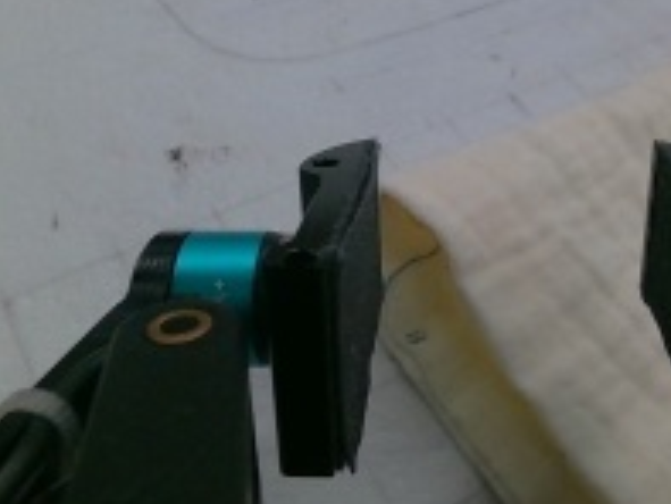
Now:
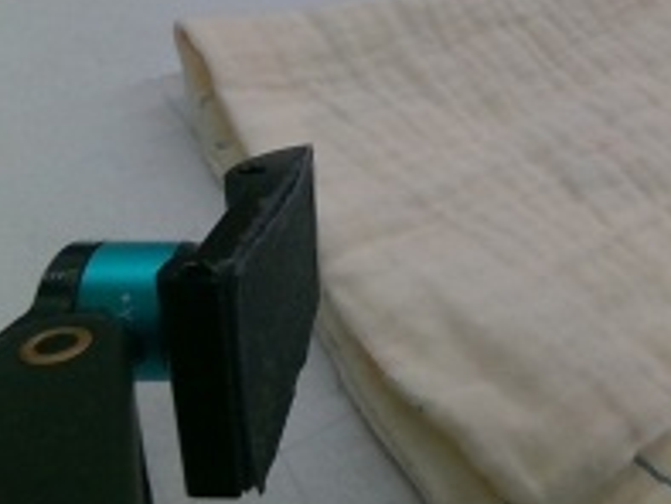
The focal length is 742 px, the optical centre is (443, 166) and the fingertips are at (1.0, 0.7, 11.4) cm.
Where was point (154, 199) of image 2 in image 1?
[150, 87]
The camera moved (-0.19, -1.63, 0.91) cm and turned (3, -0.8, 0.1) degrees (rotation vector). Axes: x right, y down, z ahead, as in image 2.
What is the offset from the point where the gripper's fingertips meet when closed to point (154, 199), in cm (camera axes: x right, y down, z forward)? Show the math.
Match in image 1: (150, 87)
Lens distortion: small
With the camera's turn undone = (150, 87) rotated by (-3, 0.8, -0.1) degrees = (163, 127)
Shift in y = 127 − 199 = -72 px
Pixels from centre = 127 − 166 = -39 px
Depth = (focal length × move down − pixels from centre × move ahead) / shift = (742 × (-1.63) − (-39) × 0.91) / (-72) = (-1209.46 − (-35.49)) / (-72) = -1173.97 / (-72) = 16.3 cm
Right of the camera = (x − centre x) × depth / focal length = (154 − 443) × 16.3 / 742 = -6.3 cm
Down from the camera = (y − centre y) × depth / focal length = (199 − 166) × 16.3 / 742 = 0.7 cm
Offset = (right, down, depth) − fingertips = (-6.3, 0.7, 16.3) − (1.0, 0.7, 11.4) = (-7.3, 0.0, 4.9) cm
Between the fingers? no
